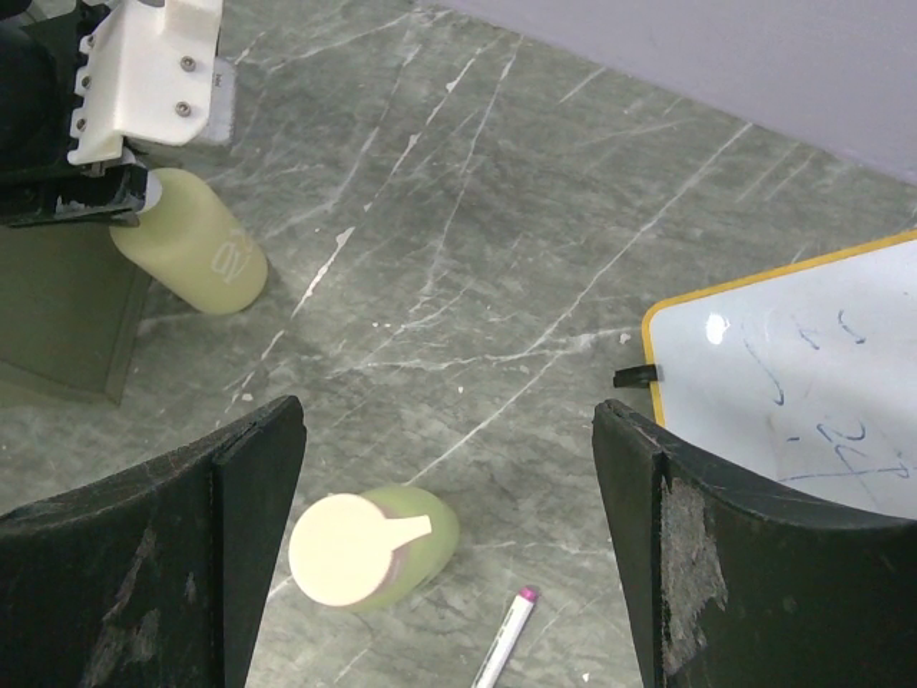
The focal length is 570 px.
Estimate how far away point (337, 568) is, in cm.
24.8
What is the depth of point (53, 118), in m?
0.253
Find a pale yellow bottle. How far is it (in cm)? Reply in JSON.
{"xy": [189, 242], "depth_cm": 39.4}
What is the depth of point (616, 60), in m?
0.551
